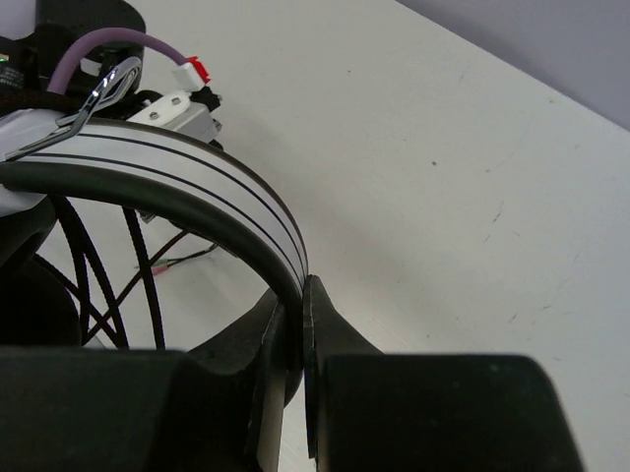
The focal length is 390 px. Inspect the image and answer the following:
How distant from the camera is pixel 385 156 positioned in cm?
55.2

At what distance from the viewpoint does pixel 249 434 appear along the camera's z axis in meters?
0.062

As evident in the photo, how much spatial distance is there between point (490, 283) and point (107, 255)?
1.677 feet

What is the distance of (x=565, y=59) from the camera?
0.533 metres

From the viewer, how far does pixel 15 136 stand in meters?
0.097

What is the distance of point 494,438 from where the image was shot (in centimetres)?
3.0

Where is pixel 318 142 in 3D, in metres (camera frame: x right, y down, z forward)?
(0.005, -0.148, 0.570)

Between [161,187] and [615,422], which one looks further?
[615,422]

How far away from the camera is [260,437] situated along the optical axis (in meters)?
0.066

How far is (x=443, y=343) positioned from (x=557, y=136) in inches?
13.51

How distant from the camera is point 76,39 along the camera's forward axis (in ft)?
0.863

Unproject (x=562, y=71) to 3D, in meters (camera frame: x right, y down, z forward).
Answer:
(0.356, -0.246, 0.549)

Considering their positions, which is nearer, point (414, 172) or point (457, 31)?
point (414, 172)

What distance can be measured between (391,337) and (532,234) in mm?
229

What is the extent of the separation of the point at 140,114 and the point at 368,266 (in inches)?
12.86

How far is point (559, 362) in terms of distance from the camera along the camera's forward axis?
44.0 centimetres

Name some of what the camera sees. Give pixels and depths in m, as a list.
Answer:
- headband [198, 162]: 0.107 m

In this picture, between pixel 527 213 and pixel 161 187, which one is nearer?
pixel 161 187
